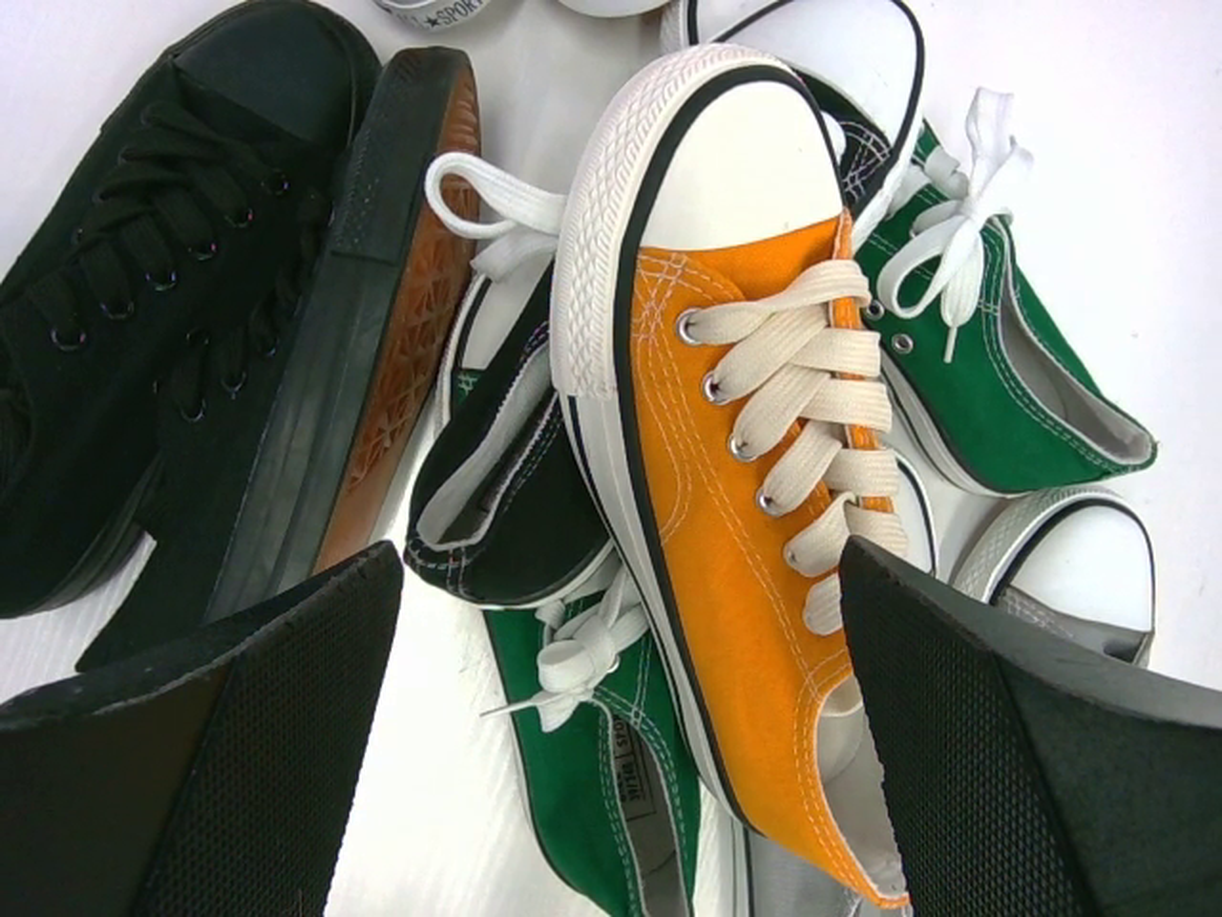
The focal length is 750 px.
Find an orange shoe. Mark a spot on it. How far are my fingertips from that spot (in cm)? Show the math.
Where the fingertips would meet: pixel (611, 557), depth ≈ 14.9 cm
Orange shoe: pixel (715, 362), depth ≈ 18.9 cm
Forward = object depth - fingertip depth = 18.9 - 14.9 = 4.0 cm
Right of the fingertips ≈ 2.5 cm
Down from the fingertips ≈ -4.4 cm
Total distance = √(forward² + right² + down²) = √(4.0² + 2.5² + (-4.4)²) = 6.5 cm
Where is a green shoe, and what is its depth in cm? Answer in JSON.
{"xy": [995, 392], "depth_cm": 28.5}
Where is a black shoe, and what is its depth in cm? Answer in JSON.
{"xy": [176, 230], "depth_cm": 23.9}
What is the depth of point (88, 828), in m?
0.06
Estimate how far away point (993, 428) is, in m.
0.29
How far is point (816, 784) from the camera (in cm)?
21.6
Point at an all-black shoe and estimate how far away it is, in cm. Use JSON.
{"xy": [291, 415], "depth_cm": 21.6}
